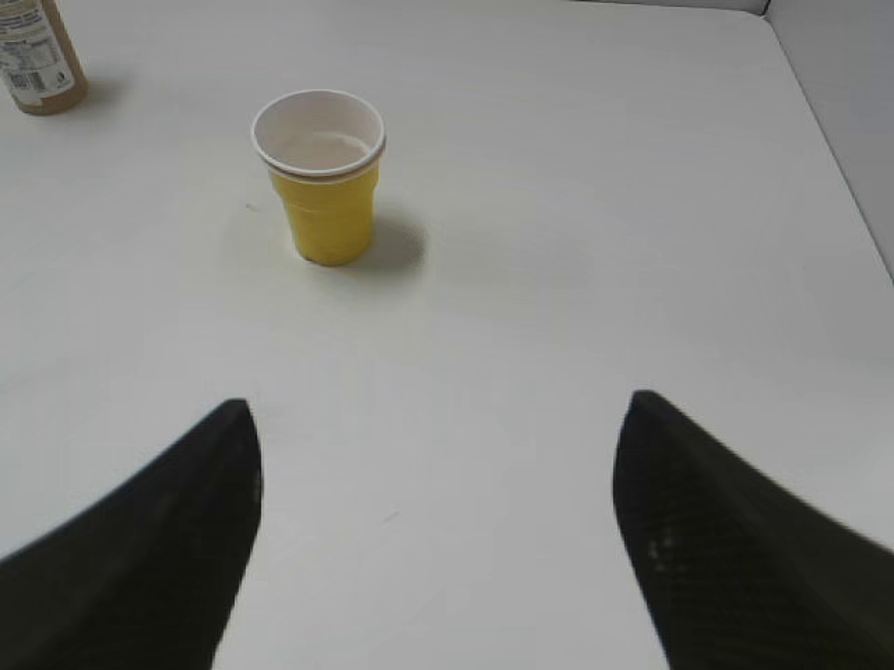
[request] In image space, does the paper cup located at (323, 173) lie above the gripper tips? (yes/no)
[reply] Yes.
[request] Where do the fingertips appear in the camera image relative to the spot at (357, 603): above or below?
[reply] Above.
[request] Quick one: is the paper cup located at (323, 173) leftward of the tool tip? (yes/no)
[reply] Yes.
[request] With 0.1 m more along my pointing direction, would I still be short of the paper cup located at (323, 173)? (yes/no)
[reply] Yes.
